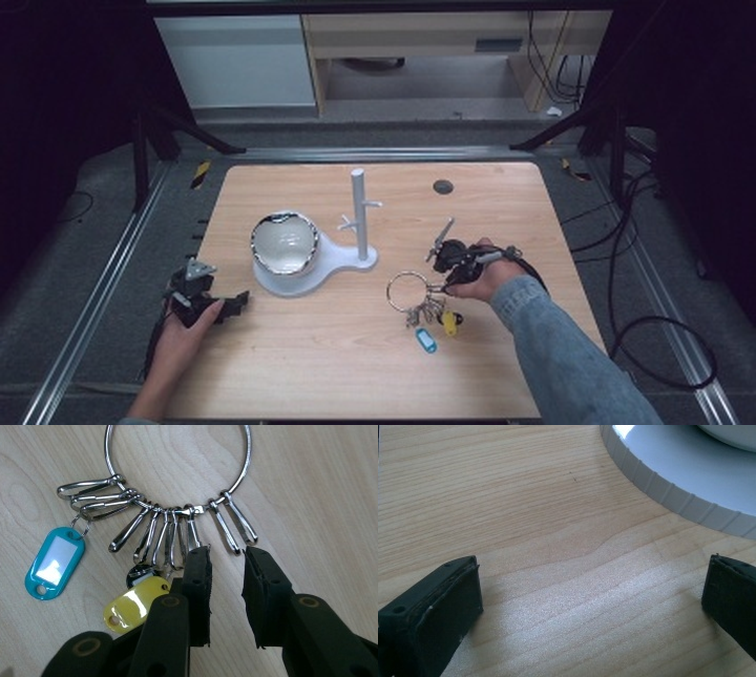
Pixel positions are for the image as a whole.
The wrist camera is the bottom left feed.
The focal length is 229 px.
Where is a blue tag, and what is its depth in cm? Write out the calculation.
Position in the image: (56, 563)
Opposite edges: (35, 598), (73, 529)
Size in the image = sqrt((73 - 35)^2 + (598 - 529)^2) = 79 px
True size: about 4.7 cm
Depth = focal length * true size / size in the image = 229 * 4.7 / 79 = 13.6 cm
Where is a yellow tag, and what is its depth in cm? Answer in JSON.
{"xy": [134, 603], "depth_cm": 13.7}
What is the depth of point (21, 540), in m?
0.134
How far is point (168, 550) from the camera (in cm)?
14.2
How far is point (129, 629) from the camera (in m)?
0.139
